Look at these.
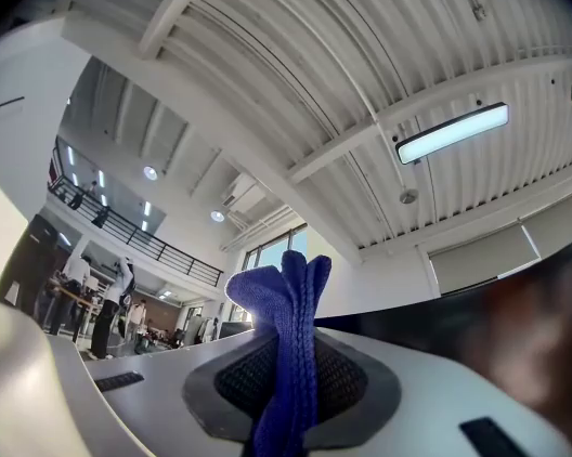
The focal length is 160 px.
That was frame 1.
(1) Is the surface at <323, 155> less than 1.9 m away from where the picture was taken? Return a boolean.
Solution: True
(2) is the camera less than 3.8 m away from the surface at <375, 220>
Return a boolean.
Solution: True
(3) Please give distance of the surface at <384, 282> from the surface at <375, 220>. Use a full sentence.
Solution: The surface at <384, 282> and the surface at <375, 220> sit about 1.02 m from each other.
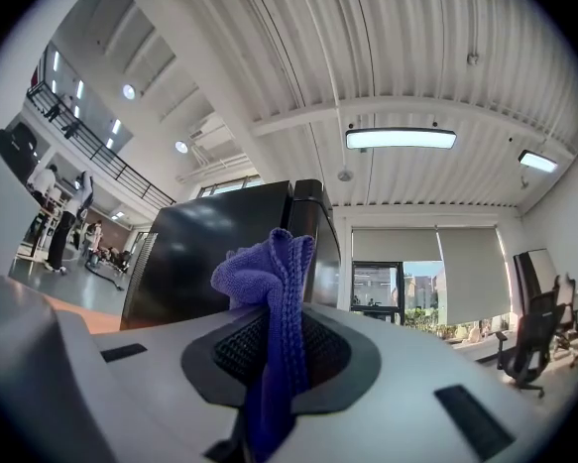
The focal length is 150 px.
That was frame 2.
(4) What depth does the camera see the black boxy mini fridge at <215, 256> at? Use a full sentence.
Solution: In camera coordinates, the black boxy mini fridge at <215, 256> has a depth of 0.16 m.
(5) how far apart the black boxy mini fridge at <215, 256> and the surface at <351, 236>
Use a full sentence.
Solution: The black boxy mini fridge at <215, 256> and the surface at <351, 236> are 2.93 m apart.
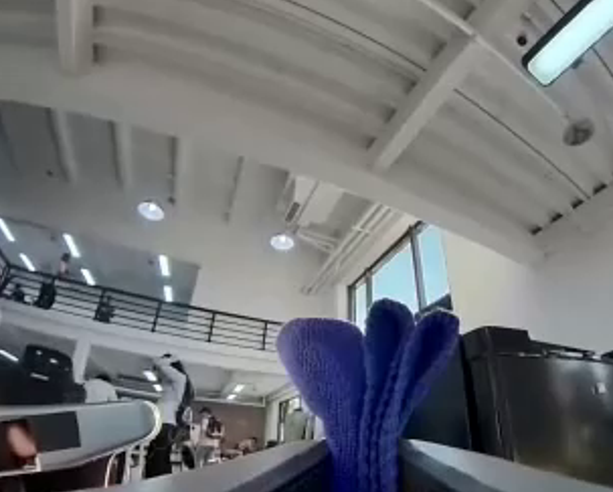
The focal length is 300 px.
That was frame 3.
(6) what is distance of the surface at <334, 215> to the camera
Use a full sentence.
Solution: The surface at <334, 215> is at a depth of 6.55 m.
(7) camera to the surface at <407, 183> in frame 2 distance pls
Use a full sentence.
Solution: In camera coordinates, the surface at <407, 183> in frame 2 has a depth of 2.05 m.
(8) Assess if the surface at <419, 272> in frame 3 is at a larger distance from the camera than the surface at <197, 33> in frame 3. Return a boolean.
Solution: True
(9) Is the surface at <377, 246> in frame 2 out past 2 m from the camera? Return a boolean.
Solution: True
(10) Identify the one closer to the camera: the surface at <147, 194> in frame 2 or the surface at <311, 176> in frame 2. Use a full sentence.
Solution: In the depth comparison of the surface at <147, 194> in frame 2 and the surface at <311, 176> in frame 2, the closer one is the surface at <311, 176> in frame 2.
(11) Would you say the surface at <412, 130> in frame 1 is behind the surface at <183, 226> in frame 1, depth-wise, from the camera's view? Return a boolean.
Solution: False
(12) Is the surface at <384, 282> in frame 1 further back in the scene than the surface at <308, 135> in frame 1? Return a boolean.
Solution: True
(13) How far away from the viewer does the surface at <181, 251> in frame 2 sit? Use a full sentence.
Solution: The distance from the camera to the surface at <181, 251> in frame 2 is 0.19 m.
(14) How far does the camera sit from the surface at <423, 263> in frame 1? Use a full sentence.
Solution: The distance between the lens and the surface at <423, 263> in frame 1 is 2.02 m.
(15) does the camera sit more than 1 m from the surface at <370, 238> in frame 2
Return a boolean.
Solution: True
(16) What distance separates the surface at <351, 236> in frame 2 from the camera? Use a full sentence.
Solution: Measured from the camera, the surface at <351, 236> in frame 2 is 2.79 m away.
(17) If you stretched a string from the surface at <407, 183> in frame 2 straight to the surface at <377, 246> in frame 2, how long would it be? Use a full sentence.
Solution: The surface at <407, 183> in frame 2 and the surface at <377, 246> in frame 2 sit about 1.26 m from each other.
